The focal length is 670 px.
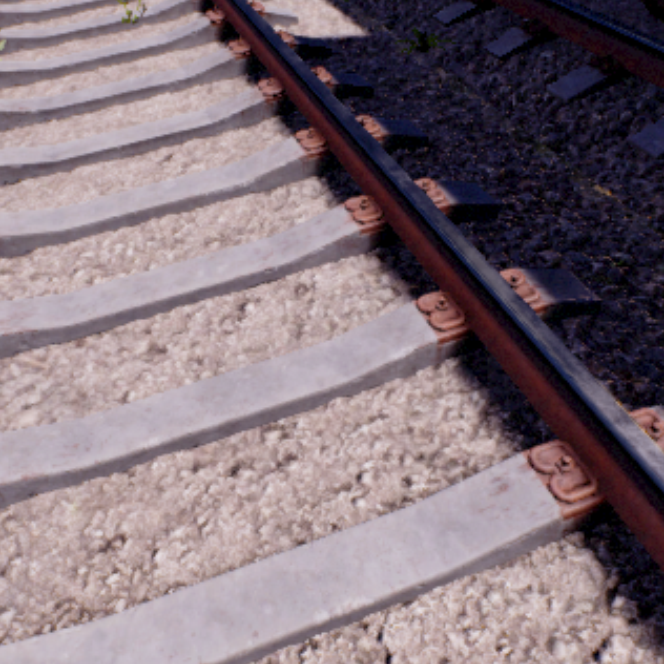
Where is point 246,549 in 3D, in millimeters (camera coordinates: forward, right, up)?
(2044, -260, -656)

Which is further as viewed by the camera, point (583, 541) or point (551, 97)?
point (551, 97)

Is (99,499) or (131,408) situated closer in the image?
(99,499)

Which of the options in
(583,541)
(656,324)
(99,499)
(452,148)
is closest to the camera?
(583,541)

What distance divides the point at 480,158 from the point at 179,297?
1855mm

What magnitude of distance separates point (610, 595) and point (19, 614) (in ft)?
5.46

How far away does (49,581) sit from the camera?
201 centimetres

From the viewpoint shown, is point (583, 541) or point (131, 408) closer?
point (583, 541)

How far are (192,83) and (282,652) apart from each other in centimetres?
387

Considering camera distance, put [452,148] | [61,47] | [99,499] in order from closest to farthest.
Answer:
[99,499]
[452,148]
[61,47]

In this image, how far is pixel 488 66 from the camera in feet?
15.0

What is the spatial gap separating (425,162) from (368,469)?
6.46 ft

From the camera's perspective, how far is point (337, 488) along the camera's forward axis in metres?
2.18

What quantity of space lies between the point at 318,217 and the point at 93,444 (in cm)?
143

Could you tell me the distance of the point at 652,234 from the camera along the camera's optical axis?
124 inches

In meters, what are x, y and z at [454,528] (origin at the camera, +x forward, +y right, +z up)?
(1.94, 0.35, -0.56)

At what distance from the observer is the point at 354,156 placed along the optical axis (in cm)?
333

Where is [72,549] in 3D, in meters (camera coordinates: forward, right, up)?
(2.09, -0.81, -0.67)

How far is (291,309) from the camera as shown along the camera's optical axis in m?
2.82

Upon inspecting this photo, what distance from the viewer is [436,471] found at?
7.21ft

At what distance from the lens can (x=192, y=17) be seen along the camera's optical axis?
567 cm

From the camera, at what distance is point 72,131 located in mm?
4272

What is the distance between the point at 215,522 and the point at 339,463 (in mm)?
442
